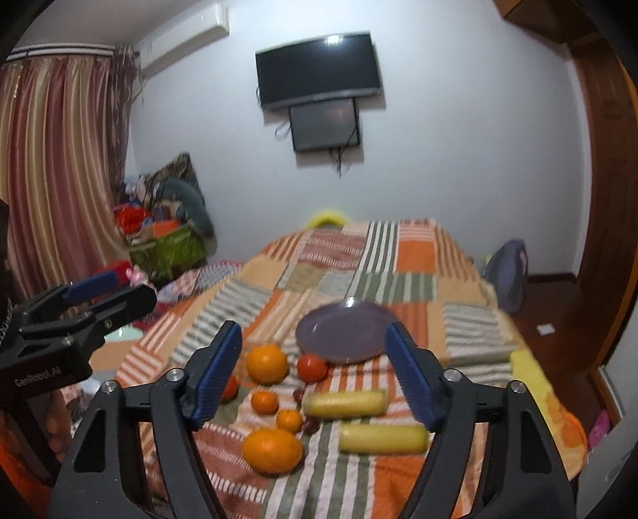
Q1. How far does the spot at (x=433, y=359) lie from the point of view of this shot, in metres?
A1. 0.081 m

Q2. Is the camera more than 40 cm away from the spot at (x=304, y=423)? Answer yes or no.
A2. No

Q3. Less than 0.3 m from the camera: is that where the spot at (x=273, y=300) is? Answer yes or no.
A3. No

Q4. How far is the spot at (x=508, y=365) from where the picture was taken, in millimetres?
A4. 292 mm

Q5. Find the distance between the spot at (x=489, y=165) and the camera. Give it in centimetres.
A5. 116.0 cm

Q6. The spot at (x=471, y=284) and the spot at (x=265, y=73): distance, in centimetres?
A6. 155.7 cm

